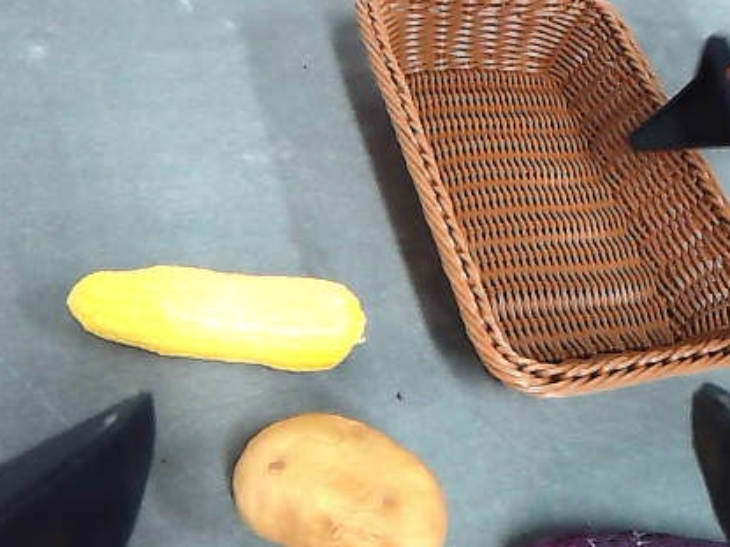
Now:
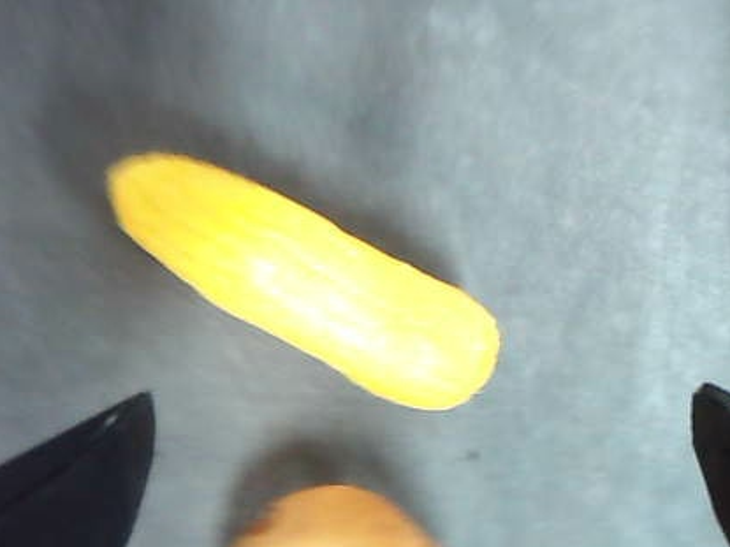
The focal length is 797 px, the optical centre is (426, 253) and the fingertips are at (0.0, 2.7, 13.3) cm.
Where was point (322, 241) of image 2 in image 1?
[209, 280]
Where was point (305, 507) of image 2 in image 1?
[263, 432]
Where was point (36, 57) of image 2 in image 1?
[6, 268]
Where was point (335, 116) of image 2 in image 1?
[203, 233]
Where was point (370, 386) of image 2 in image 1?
[288, 366]
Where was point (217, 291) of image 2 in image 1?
[154, 335]
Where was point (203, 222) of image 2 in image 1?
[127, 295]
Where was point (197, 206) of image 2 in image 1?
[122, 288]
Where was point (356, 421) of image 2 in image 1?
[298, 401]
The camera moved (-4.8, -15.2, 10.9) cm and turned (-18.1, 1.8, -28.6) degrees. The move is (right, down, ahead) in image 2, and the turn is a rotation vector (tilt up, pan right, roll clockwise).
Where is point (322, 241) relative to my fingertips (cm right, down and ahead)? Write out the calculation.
Match in image 1: (209, 280)
Lens distortion: small
With the camera's turn undone = (209, 280) rotated by (18.1, -1.8, 28.6) degrees = (248, -93)
Disparity in y = -93 − 241 = -334 px
Pixels from centre = -93 − 253 = -346 px
Depth = (focal length × move down − pixels from centre × move ahead) ÷ disparity = (797 × (-15.2) − (-346) × 10.9) ÷ (-334) = (-12114.4 − (-3771.4)) ÷ (-334) = -8343 ÷ (-334) = 25.0 cm
Right of the camera = (x − centre x) × depth ÷ focal length = (322 − 426) × 25.0 ÷ 797 = -3.3 cm
Down from the camera = (y − centre y) × depth ÷ focal length = (241 − 253) × 25.0 ÷ 797 = -0.4 cm
From the fingertips = (right, down, depth) − fingertips = (-3.3, -0.4, 25.0) − (0.0, 2.7, 13.3) = (-3.3, -3.1, 11.7) cm
Would the fingertips close on that exact spot? no
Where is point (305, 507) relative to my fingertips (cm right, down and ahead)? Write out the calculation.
Match in image 1: (263, 432)
Lens distortion: small
With the camera's turn undone = (263, 432) rotated by (18.1, -1.8, 28.6) degrees = (234, 81)
Disparity in y = 81 − 507 = -426 px
Pixels from centre = 81 − 253 = -172 px
Depth = (focal length × move down − pixels from centre × move ahead) ÷ disparity = (797 × (-15.2) − (-172) × 10.9) ÷ (-426) = (-12114.4 − (-1874.8)) ÷ (-426) = -10239.6 ÷ (-426) = 24.0 cm
Right of the camera = (x − centre x) × depth ÷ focal length = (305 − 426) × 24.0 ÷ 797 = -3.6 cm
Down from the camera = (y − centre y) × depth ÷ focal length = (507 − 253) × 24.0 ÷ 797 = 7.6 cm
From the fingertips = (right, down, depth) − fingertips = (-3.6, 7.6, 24.0) − (0.0, 2.7, 13.3) = (-3.6, 4.9, 10.7) cm
Would the fingertips close on that exact spot? no
